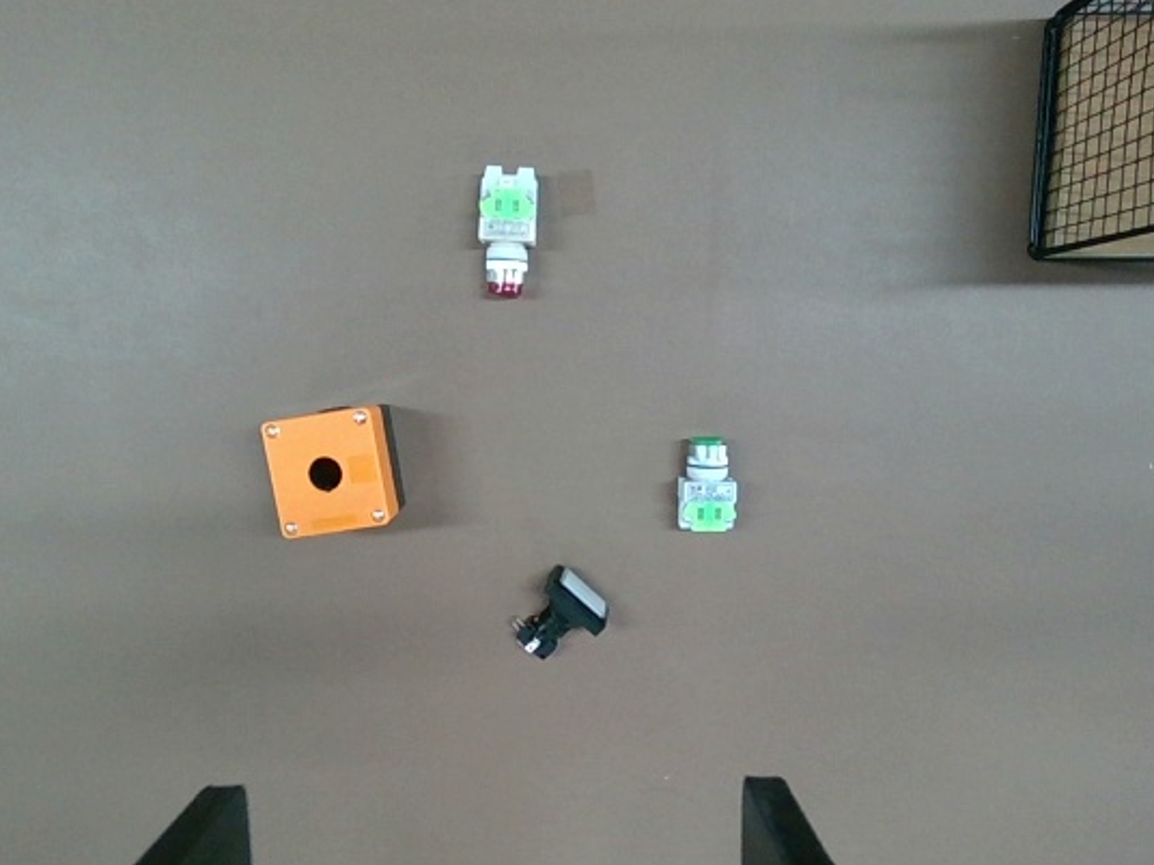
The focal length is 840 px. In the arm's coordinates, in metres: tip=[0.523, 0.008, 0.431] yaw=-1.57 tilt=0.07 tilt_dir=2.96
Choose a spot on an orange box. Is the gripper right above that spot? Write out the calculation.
Orange box: pixel (334, 459)
Spot straight below the gripper: (547, 474)
Error right in the image ≈ -0.134 m
Error up in the image ≈ 0.022 m
Image right, in the arm's axes = (cos(yaw), sin(yaw)) = (cos(-1.57), sin(-1.57)) = (0.001, -1.000)
Image up, in the arm's axes = (-sin(yaw), cos(yaw)) = (1.000, 0.001)
Move = error right * image right + error up * image up = -0.134 * (0.001, -1.000) + 0.022 * (1.000, 0.001) = (0.022, 0.134) m
New position = tip + move = (0.523, 0.008) + (0.022, 0.134) = (0.545, 0.142) m
Length of the move = sqrt(0.022^2 + 0.134^2) = 0.136 m
Lined up (within 0.02 m)? 0.136 >= 0.02, so no
